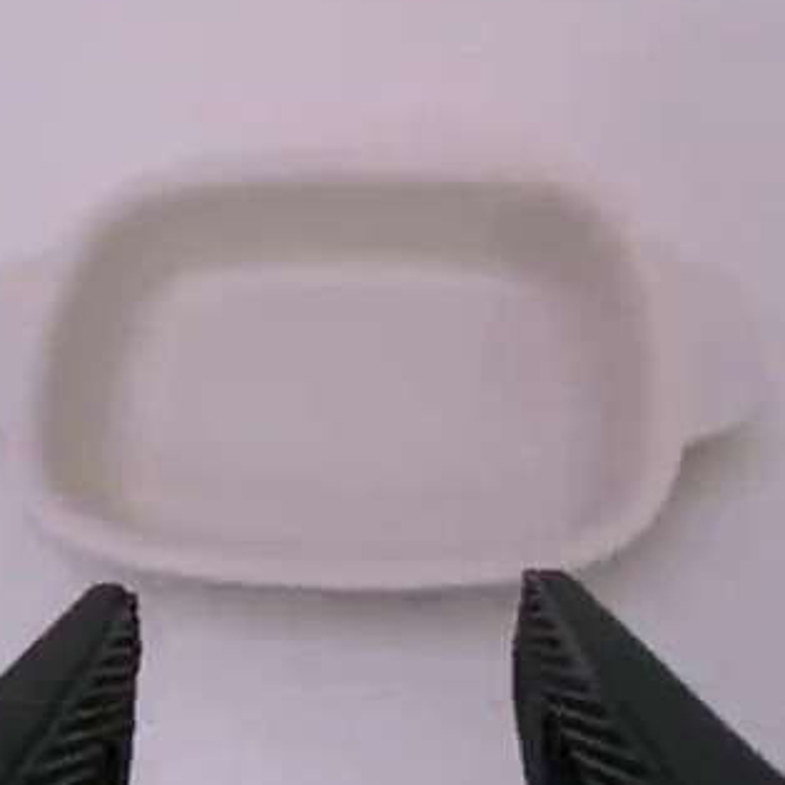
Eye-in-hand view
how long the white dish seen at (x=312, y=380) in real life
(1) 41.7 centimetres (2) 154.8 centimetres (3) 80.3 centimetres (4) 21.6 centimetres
4

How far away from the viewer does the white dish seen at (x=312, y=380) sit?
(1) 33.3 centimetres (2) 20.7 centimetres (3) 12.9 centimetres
1

